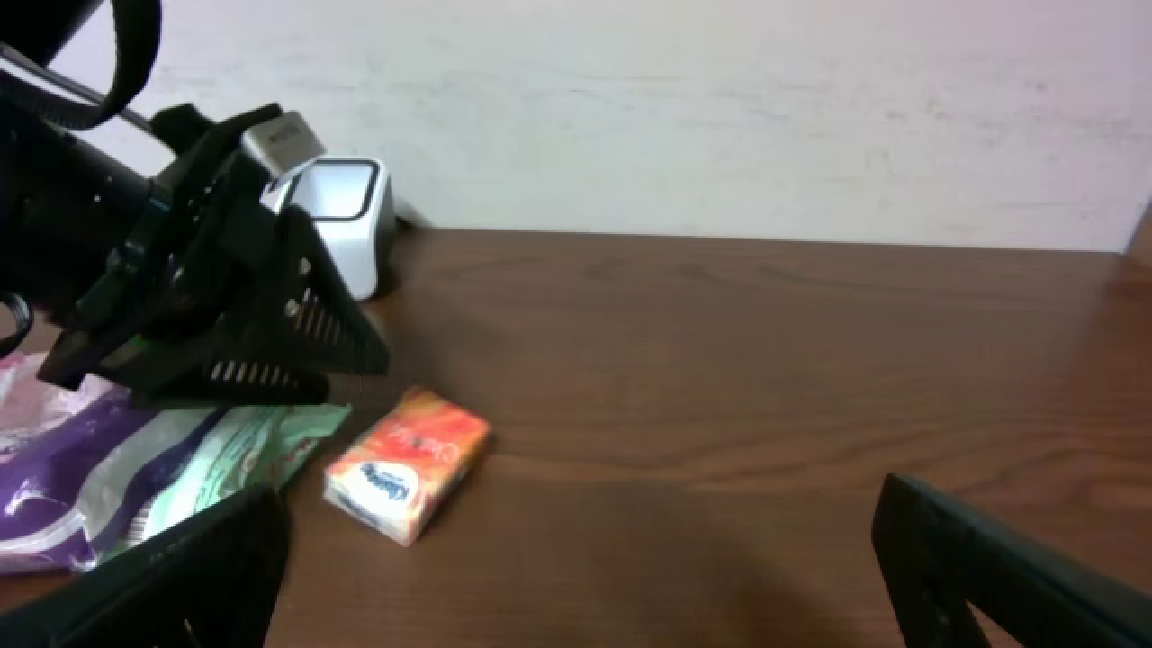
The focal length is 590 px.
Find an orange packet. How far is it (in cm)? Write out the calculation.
Pixel: (405, 461)
Endpoints: (360, 518), (447, 401)
Size in the image = √((447 - 360)² + (518 - 401)²) = 146 px
True size ≈ 7.7 cm
Depth = focal length · true size / size in the image = 590 · 7.7 / 146 = 31.1 cm
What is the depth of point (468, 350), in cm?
42.7
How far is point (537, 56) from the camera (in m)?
0.53
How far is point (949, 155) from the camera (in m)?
0.56
